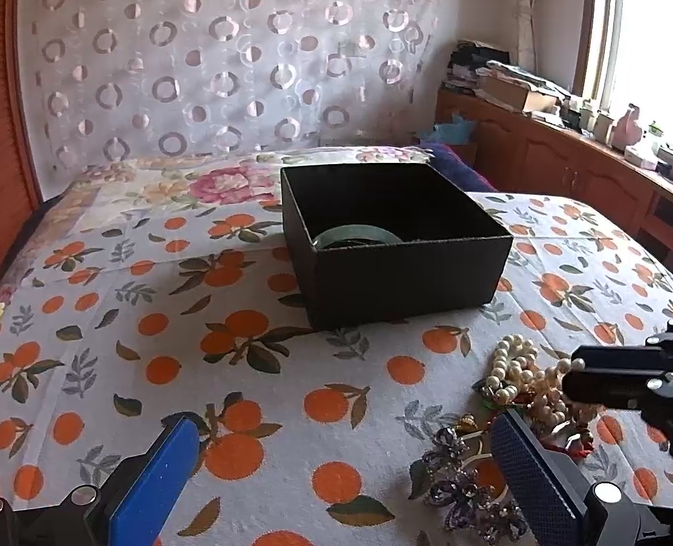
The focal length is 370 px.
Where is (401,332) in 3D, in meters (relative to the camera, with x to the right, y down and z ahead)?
(0.039, 0.036, 0.221)

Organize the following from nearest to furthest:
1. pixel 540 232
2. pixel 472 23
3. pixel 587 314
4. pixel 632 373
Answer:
pixel 632 373 → pixel 587 314 → pixel 540 232 → pixel 472 23

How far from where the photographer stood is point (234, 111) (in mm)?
1871

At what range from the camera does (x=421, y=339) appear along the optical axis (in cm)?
21.6

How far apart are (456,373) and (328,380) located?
7.2 cm

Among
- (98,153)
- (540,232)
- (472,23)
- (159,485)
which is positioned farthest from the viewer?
(472,23)

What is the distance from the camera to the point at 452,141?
5.986ft

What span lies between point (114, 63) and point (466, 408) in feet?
7.100

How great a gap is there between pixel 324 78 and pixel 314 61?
0.122 metres

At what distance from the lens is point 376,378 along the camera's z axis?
0.628ft

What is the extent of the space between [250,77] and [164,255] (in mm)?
1867

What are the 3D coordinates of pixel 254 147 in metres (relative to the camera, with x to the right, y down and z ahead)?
(-0.472, -0.730, 2.024)

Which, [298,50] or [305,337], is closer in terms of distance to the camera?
[305,337]

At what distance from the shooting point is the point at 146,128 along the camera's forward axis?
174.8 cm

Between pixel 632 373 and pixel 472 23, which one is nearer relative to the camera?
pixel 632 373

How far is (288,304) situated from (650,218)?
4.530 ft

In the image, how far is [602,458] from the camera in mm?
144

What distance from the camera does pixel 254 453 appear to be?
0.497 feet

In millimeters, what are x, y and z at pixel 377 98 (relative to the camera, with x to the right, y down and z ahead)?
(236, -1043, 2022)

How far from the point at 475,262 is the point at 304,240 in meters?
0.102

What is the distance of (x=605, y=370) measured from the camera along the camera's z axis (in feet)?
0.453

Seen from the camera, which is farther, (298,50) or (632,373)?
(298,50)

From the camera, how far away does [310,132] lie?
2076 millimetres
